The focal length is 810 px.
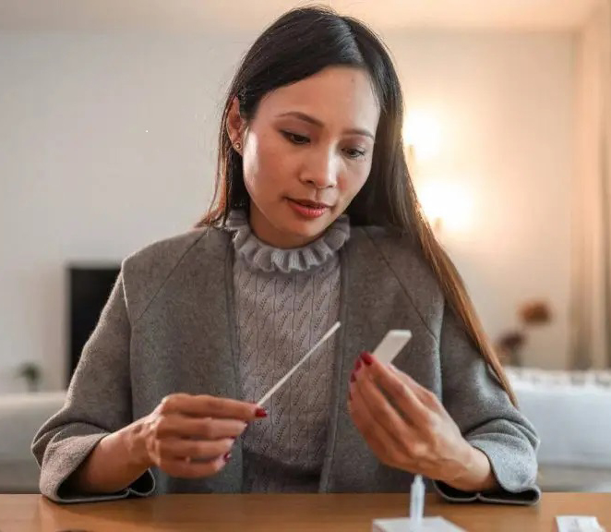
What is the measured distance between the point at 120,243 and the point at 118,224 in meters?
0.10

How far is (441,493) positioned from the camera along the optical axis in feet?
2.62

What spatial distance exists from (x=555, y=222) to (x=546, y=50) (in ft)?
3.04

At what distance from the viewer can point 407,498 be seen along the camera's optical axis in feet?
2.59

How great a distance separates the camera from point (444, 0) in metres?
3.98

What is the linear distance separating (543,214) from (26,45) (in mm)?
2909

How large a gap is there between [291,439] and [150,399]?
0.17m

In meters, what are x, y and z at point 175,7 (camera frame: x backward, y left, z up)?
(-4.06, 0.65, 1.29)

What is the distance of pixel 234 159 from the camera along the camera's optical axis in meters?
1.06

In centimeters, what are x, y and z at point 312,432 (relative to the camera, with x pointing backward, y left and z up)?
(-97, -1, -20)

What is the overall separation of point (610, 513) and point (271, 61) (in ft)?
1.92

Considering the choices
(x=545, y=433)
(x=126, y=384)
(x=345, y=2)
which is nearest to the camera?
(x=126, y=384)

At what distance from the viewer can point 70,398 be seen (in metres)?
0.91

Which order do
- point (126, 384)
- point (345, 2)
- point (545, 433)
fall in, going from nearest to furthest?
point (126, 384)
point (545, 433)
point (345, 2)

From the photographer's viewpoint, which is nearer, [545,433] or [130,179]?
[545,433]

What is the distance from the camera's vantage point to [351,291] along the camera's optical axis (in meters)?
0.99

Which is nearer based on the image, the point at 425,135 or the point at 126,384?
the point at 126,384

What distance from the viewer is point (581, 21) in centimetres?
423

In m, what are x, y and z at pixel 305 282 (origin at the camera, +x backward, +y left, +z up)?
(-1.02, 0.00, -0.02)

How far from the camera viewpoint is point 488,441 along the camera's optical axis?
2.75 feet

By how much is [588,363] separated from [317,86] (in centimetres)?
363

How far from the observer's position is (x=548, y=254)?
4367 mm

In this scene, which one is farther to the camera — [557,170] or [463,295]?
[557,170]
